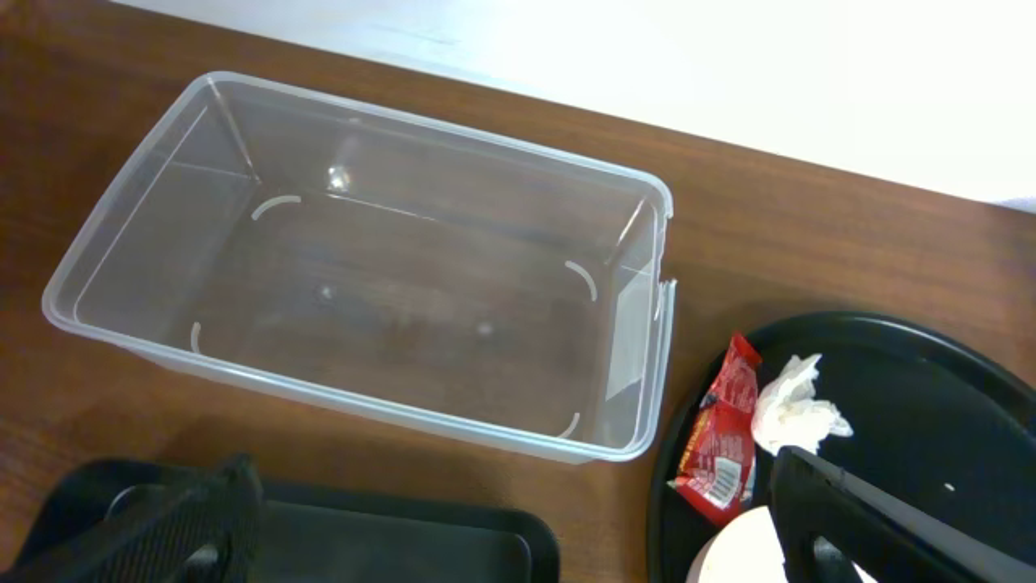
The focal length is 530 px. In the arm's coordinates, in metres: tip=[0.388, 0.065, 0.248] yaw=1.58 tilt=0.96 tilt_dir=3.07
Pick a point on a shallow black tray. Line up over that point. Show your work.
Shallow black tray: pixel (936, 407)
Spot straight below the gripper: (468, 546)
Offset right in the image ~ 0.356 m
Offset up in the image ~ 0.102 m
Image right, in the arm's axes = (cos(yaw), sin(yaw)) = (cos(1.58), sin(1.58)) = (-0.009, 1.000)
Image up, in the arm's axes = (-sin(yaw), cos(yaw)) = (-1.000, -0.009)
Move = offset right * image right + offset up * image up = 0.356 * (-0.009, 1.000) + 0.102 * (-1.000, -0.009) = (-0.105, 0.355) m
Goal = tip + move = (0.388, 0.065) + (-0.105, 0.355) = (0.283, 0.420) m
Distance to move = sqrt((-0.105)**2 + 0.355**2) = 0.370 m
Lined up before the move (within 0.02 m)? 0.370 >= 0.02, so no
